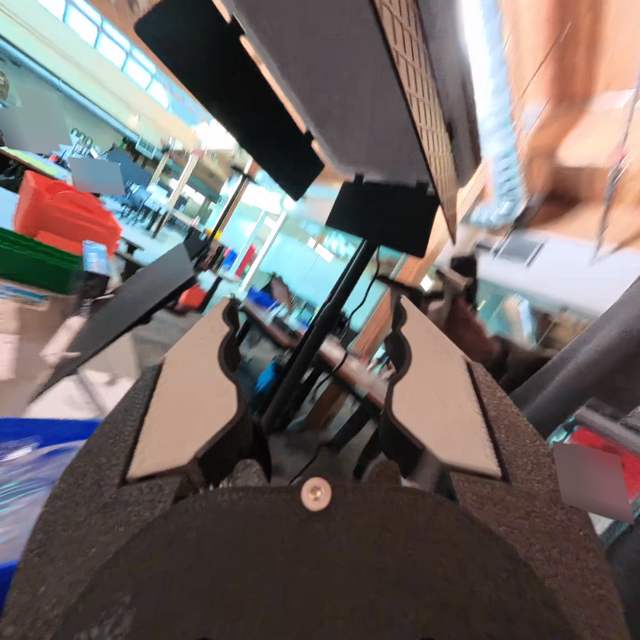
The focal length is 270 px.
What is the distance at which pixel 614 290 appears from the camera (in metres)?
2.564

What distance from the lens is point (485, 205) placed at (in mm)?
2548

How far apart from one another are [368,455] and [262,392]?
1.132 m

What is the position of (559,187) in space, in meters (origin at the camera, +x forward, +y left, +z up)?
(2.925, -2.605, 1.440)

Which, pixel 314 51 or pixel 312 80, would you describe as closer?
pixel 314 51

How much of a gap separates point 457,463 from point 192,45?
1.206ft

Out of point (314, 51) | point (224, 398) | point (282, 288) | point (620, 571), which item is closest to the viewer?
point (224, 398)

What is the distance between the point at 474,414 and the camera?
0.235 feet

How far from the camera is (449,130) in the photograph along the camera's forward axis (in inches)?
9.80

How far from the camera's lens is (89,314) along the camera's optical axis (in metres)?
0.713

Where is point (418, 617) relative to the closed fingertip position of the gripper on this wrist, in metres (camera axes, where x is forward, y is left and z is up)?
(-0.115, -0.014, -0.057)

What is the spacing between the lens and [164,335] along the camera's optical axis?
107.24 inches

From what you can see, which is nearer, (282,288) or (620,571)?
(620,571)

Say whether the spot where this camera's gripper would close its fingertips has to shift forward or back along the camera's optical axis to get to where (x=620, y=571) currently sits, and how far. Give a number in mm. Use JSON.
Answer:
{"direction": "forward", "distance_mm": 207}

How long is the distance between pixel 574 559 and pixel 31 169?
383.5 centimetres

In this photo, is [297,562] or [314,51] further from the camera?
[314,51]

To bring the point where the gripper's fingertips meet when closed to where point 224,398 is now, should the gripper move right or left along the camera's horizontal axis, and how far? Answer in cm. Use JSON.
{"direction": "left", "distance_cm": 2.7}

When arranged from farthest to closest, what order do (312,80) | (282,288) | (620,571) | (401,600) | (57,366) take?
(282,288), (57,366), (620,571), (312,80), (401,600)

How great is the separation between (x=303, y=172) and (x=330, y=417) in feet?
8.723

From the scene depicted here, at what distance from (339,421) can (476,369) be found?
334.0 centimetres

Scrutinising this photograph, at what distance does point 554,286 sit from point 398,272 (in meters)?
1.739

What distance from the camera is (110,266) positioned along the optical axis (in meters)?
0.804

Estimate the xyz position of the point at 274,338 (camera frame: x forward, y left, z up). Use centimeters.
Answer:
(215.6, 36.8, -14.6)

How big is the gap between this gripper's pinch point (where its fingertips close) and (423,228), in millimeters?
185

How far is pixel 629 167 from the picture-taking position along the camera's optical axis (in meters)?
2.100

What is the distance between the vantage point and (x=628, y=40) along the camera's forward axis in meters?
1.627

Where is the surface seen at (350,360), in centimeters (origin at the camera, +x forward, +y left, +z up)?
(205.7, -23.4, -30.8)
